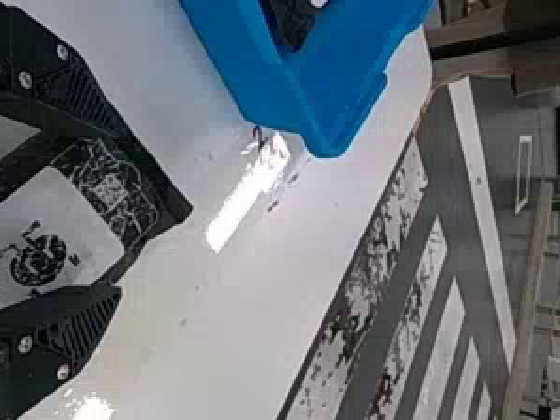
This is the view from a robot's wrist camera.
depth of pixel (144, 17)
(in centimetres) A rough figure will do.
24
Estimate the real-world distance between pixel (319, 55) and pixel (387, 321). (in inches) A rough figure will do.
91
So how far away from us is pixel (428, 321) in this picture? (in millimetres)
3046
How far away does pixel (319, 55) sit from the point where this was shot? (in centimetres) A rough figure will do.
37
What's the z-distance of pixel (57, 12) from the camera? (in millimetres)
203
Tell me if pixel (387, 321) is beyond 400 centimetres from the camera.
No
